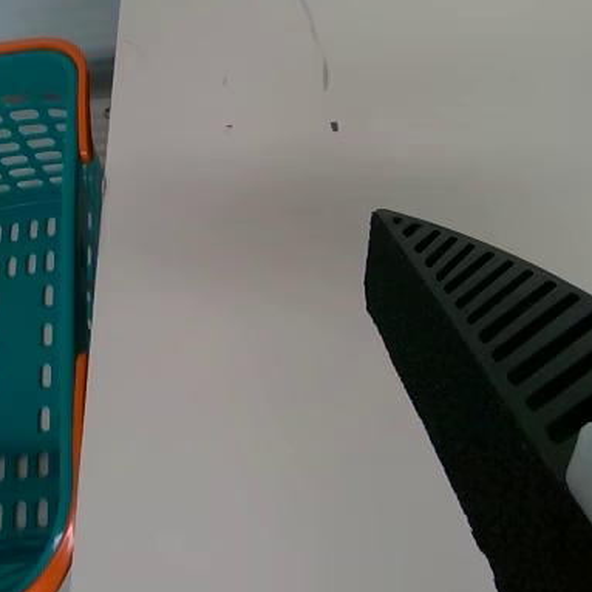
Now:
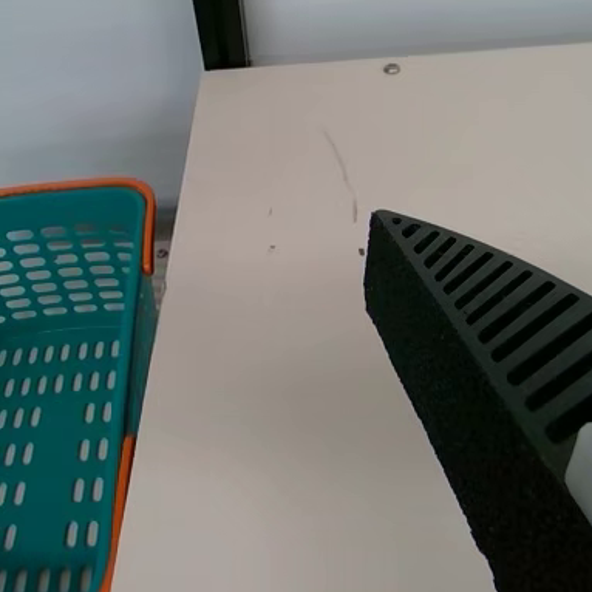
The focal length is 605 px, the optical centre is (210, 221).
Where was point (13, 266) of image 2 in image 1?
out of view
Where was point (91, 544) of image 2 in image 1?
[66, 427]
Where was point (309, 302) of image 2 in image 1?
[275, 192]
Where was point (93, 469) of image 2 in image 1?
[59, 352]
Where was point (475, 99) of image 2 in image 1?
out of view
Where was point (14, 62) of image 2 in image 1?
out of view
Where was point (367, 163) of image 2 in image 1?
[338, 9]
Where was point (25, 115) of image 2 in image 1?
out of view
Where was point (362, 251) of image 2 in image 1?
[334, 125]
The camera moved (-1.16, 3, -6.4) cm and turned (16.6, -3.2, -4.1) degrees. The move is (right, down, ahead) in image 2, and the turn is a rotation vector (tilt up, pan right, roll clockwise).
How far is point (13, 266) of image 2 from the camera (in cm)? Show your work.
Same point in image 1: out of view, so can't triangulate
Depth ~ 60.6 cm
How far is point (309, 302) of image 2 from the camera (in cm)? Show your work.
Same point in image 1: (275, 192)
Lens distortion: small
With the camera's turn undone = (275, 192) rotated by (-16.6, 3.2, 4.1) degrees = (308, 377)
Disparity in y = 377 - 302 = 75 px
Pixels from centre = 377 - 221 = 156 px
Depth = (focal length * move down - pixels from centre * move ahead) / disparity = (605 * 3 - 156 * (-6.4)) / 75 = (1815 - (-998.4)) / 75 = 2813.4 / 75 = 37.5 cm
